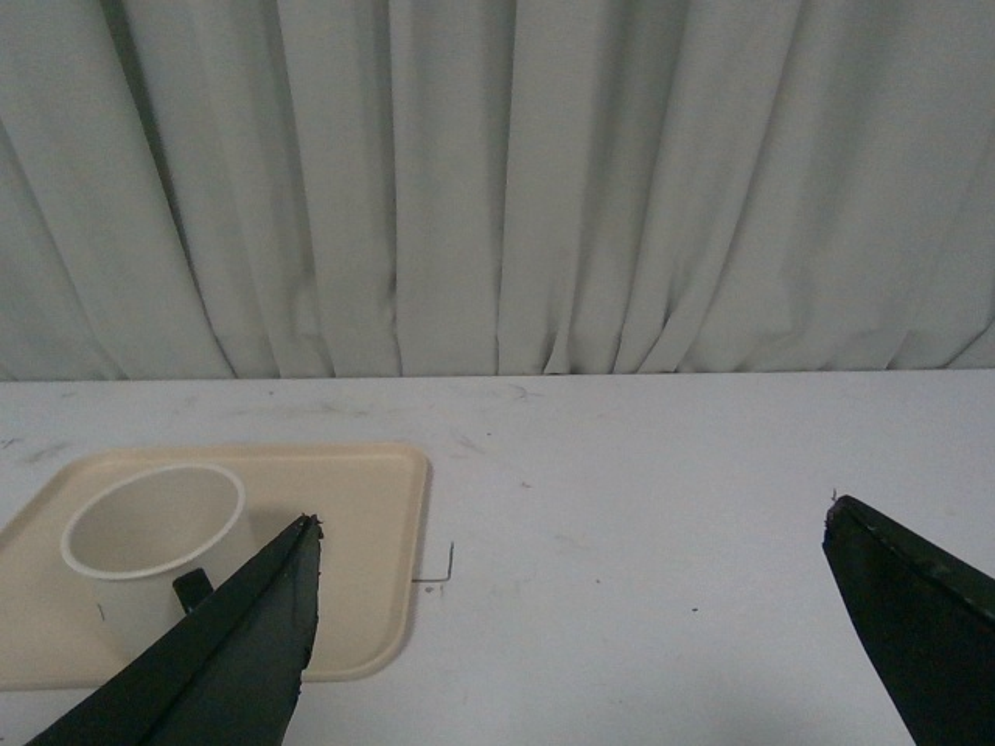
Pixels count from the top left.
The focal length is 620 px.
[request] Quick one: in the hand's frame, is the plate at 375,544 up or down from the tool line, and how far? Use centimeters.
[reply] 26.1 cm down.
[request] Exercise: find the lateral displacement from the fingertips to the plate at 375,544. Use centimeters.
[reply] 9.9 cm to the left.
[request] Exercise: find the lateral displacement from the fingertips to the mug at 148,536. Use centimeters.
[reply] 23.5 cm to the left.
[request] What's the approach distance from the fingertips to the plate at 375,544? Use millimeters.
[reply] 256 mm.
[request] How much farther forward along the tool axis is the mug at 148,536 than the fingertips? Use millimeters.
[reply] 216 mm.
